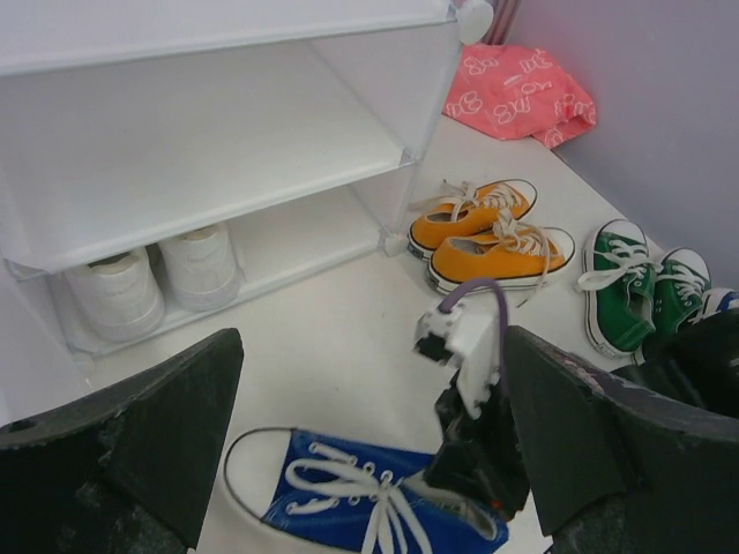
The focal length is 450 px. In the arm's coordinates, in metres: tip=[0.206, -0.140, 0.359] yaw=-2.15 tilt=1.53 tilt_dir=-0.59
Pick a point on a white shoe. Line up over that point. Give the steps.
White shoe: pixel (117, 291)
Going straight down, the gripper lands at: (310, 514)
Error right in the picture ≈ -0.195 m
Error up in the picture ≈ 0.167 m
Picture right, in the arm's axes = (cos(yaw), sin(yaw)) = (cos(-2.15), sin(-2.15)) = (-0.547, -0.837)
Picture up, in the arm's axes = (-sin(yaw), cos(yaw)) = (0.837, -0.547)
Move = error right * picture right + error up * picture up = -0.195 * (-0.547, -0.837) + 0.167 * (0.837, -0.547) = (0.246, 0.072) m
Goal = tip + move = (0.206, -0.140) + (0.246, 0.072) = (0.452, -0.068) m
Length of the move = sqrt(0.246^2 + 0.072^2) = 0.256 m
Lined up already (within 0.02 m)? 0.256 >= 0.02, so no
